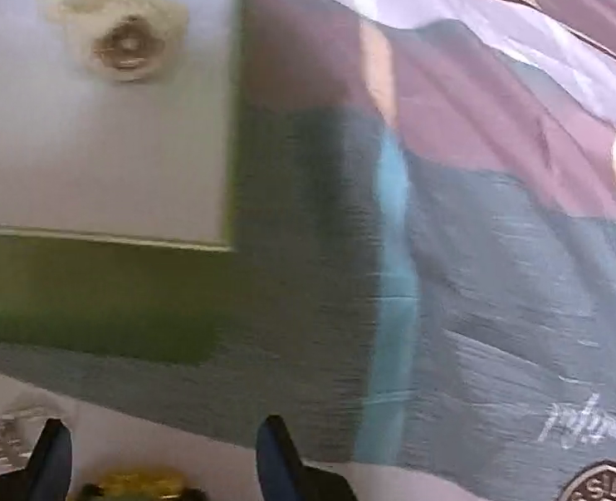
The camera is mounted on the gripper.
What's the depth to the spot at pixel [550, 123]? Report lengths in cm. 26 centimetres
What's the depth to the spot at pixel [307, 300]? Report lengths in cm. 18 centimetres
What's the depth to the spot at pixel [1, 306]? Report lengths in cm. 13 centimetres
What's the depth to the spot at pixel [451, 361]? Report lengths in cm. 18 centimetres
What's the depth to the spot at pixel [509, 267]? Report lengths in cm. 22 centimetres
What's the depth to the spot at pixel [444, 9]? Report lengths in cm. 30 centimetres
